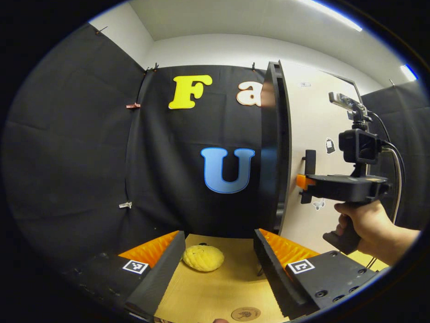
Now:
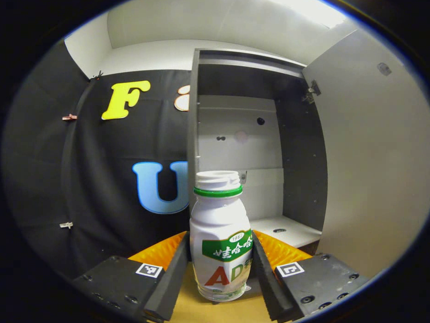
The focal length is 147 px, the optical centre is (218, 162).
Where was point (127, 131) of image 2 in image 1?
[194, 120]
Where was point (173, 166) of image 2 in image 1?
[236, 152]
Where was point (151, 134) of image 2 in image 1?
[218, 124]
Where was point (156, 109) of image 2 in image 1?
[220, 102]
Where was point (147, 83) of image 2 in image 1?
[208, 77]
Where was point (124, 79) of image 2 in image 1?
[184, 72]
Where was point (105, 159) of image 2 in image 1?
[173, 144]
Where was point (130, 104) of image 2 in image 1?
[196, 96]
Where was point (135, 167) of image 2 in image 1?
[203, 151]
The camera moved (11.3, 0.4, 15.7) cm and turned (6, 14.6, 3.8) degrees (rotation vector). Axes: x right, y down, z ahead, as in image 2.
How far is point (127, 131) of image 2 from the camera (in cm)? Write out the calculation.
In image 1: (194, 120)
Lens distortion: too large to triangulate
Depth by eye ≈ 66.8 cm
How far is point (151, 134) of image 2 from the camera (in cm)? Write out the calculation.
In image 1: (218, 124)
Lens distortion: too large to triangulate
Depth by eye ≈ 69.9 cm
